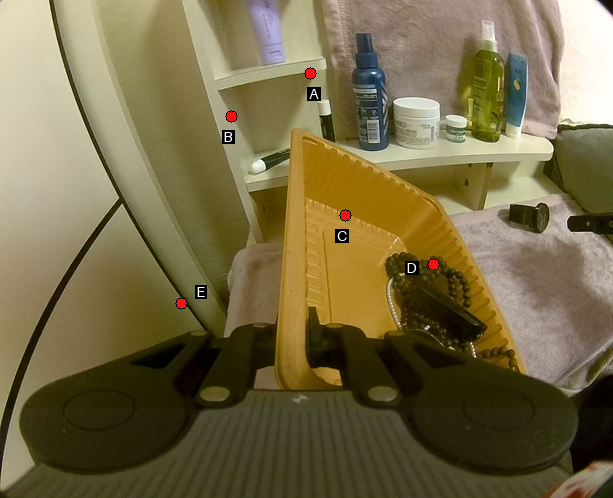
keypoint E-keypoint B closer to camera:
Keypoint B
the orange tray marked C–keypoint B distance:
0.172 m
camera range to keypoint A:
0.328 m
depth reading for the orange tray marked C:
0.312 m
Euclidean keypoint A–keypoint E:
0.454 m
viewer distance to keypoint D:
0.266 m
